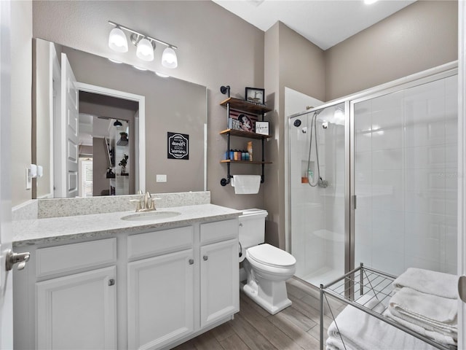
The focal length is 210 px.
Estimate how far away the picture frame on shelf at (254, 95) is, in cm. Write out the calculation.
Opposite edges: (244, 95), (264, 95)
Actual span ~ 22.1 cm
Span in the image = 264 - 244 = 20 px
Depth = focal length * actual span / span in the image = 210 * 22.1 / 20 = 232.1 cm
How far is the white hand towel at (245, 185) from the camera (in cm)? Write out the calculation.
Opposite edges: (230, 183), (260, 183)
Actual span ~ 31.2 cm
Span in the image = 260 - 230 = 30 px
Depth = focal length * actual span / span in the image = 210 * 31.2 / 30 = 218.4 cm
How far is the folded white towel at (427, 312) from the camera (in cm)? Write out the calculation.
Opposite edges: (389, 301), (457, 318)
Actual span ~ 30.0 cm
Span in the image = sqrt((457 - 389)**2 + (318 - 301)**2) = 70 px
Depth = focal length * actual span / span in the image = 210 * 30.0 / 70 = 90.0 cm
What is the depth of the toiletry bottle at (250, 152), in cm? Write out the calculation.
Opposite edges: (249, 141), (250, 161)
Actual span ~ 21.4 cm
Span in the image = sqrt((250 - 249)**2 + (161 - 141)**2) = 20 px
Depth = focal length * actual span / span in the image = 210 * 21.4 / 20 = 224.7 cm
